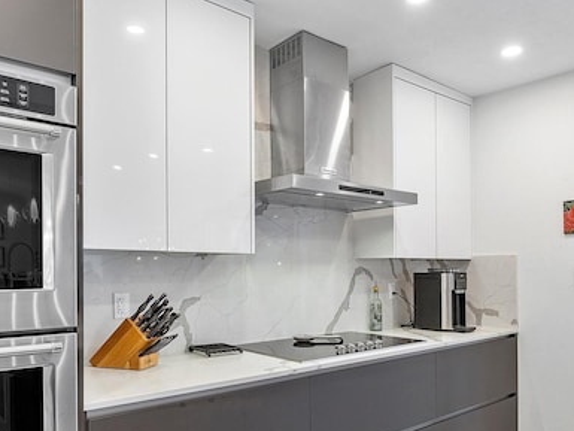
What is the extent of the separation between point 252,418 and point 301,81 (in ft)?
5.48

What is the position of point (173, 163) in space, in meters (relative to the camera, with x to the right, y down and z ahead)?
(-0.46, -0.21, 2.05)

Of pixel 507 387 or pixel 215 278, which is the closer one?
pixel 215 278

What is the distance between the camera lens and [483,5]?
2.49 m

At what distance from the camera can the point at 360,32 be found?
2719 mm

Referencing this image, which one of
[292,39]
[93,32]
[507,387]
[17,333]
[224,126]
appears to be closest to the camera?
[17,333]

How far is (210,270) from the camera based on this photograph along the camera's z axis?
8.28 feet

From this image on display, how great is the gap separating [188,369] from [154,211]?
645mm

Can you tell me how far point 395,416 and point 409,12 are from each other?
1959 millimetres

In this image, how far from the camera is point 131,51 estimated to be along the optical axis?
1.98 m

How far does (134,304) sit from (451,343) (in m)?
1.76

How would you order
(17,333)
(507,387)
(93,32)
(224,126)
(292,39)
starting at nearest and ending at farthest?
(17,333) → (93,32) → (224,126) → (292,39) → (507,387)

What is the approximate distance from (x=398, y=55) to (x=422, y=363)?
1.73 metres

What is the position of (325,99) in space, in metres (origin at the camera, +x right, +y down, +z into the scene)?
(0.19, -0.59, 2.71)

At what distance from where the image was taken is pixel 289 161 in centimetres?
266

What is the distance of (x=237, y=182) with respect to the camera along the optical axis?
89.0 inches

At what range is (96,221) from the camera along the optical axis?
1.80m

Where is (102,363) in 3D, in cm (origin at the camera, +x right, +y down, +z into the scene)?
(-75, 60, 195)

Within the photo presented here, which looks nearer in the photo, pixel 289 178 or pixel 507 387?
pixel 289 178

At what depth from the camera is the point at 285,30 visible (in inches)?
106

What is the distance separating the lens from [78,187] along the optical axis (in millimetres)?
1442

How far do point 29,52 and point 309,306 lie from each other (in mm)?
2049
